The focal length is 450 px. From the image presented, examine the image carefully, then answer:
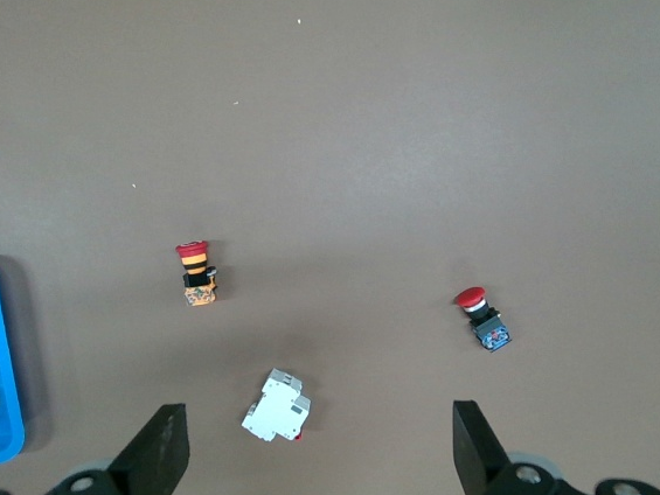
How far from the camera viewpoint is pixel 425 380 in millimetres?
596

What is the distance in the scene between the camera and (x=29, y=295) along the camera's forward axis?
1.969 ft

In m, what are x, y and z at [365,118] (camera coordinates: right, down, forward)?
(0.044, -0.162, 0.567)

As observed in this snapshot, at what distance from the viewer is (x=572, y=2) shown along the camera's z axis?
1.789ft

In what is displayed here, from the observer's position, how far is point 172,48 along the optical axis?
1.857ft

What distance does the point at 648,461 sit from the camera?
1.962 ft

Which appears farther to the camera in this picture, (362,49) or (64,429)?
(64,429)

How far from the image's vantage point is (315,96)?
566mm

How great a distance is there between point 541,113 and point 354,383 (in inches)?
16.70

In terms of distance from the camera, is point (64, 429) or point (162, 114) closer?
point (162, 114)

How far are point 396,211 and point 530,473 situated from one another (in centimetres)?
48.7

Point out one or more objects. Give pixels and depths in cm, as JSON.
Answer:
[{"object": "tray", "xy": [0, 348], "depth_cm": 57.5}]

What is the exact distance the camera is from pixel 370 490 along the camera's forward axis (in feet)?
2.010

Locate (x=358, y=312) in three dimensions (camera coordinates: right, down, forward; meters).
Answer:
(0.037, 0.085, 0.590)

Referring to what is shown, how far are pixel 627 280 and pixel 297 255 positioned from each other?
436 mm

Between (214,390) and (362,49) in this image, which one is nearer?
(362,49)

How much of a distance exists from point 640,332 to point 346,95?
19.61 inches

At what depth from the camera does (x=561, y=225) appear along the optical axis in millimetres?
572
